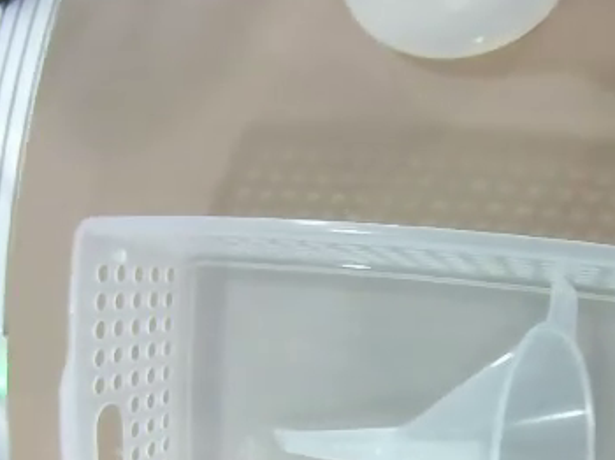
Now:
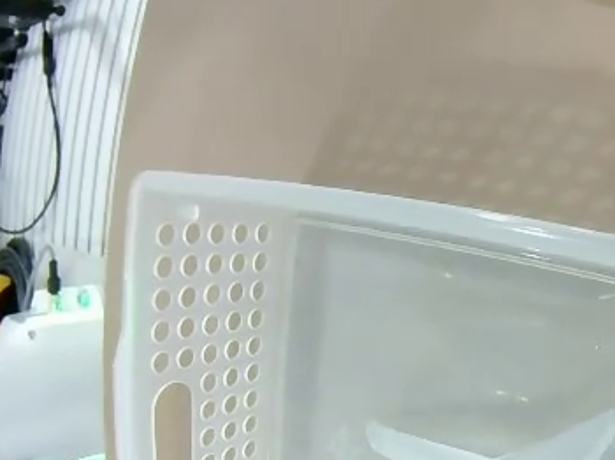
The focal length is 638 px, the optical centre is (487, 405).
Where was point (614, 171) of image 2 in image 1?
[457, 199]
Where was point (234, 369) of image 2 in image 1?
[153, 393]
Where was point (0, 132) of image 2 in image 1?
out of view
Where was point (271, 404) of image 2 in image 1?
[182, 426]
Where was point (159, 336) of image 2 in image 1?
[98, 362]
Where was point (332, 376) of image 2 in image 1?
[237, 392]
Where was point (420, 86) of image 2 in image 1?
[299, 145]
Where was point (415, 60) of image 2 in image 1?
[293, 124]
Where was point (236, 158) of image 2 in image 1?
[135, 215]
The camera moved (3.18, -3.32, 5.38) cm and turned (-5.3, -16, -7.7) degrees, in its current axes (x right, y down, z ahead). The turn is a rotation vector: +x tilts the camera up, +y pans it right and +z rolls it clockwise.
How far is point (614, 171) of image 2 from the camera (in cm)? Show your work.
Match in image 1: (457, 199)
Lens distortion: too large to triangulate
Depth by eye ≈ 19.7 cm
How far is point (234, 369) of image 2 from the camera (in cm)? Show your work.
Match in image 1: (153, 393)
Lens distortion: too large to triangulate
Depth by eye ≈ 25.2 cm
